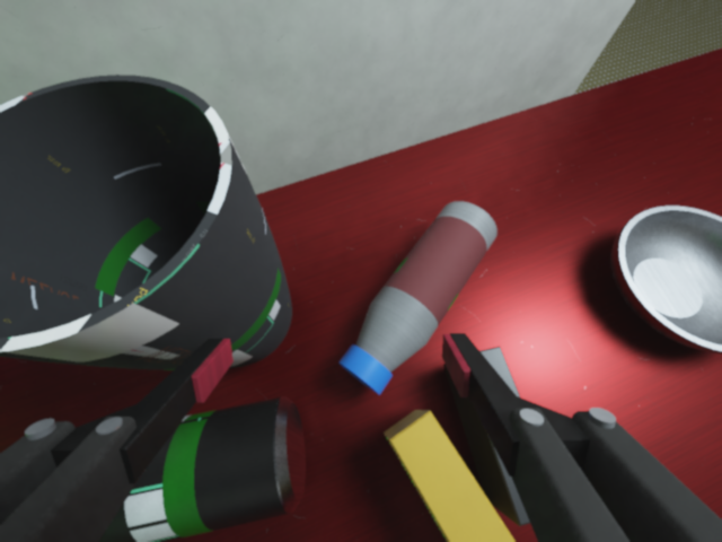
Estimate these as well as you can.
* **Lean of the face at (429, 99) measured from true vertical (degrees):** 0
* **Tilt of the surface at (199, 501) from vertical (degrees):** 66
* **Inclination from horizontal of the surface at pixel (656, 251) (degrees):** 24
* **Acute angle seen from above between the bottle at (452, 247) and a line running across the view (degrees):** 53
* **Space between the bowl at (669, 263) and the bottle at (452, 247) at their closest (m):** 0.078
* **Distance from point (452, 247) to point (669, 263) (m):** 0.177
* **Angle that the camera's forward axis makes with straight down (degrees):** 24
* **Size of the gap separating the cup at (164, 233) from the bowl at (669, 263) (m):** 0.214
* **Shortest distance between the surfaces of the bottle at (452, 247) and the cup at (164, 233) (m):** 0.041
